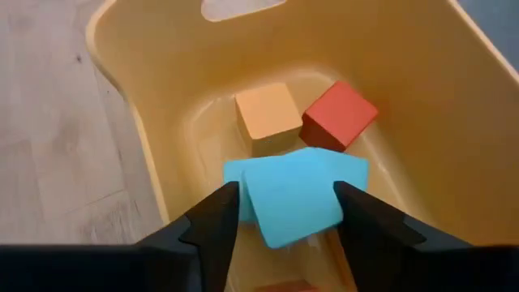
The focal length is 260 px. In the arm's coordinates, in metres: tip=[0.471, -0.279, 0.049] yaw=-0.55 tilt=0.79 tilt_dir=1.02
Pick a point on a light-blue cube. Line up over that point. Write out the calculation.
Light-blue cube: at (296, 195)
Spot straight below the gripper: (286, 192)
Offset right in the image ≈ 0.003 m
Offset up in the image ≈ -0.003 m
Image right, in the arm's axes = (cos(yaw), sin(yaw)) = (cos(-0.55), sin(-0.55)) = (0.853, -0.523)
Image up, in the arm's axes = (-sin(yaw), cos(yaw)) = (0.523, 0.853)
Move = offset right × image right + offset up × image up = 0.003 × (0.853, -0.523) + (-0.003) × (0.523, 0.853) = (0.001, -0.004) m
Target = tip + move = (0.471, -0.279) + (0.001, -0.004) = (0.472, -0.283) m
Length of the move = √(0.001² + (-0.004)²) = 0.004 m
Lined up before the move (within 0.02 m)? 0.004 < 0.02, so yes
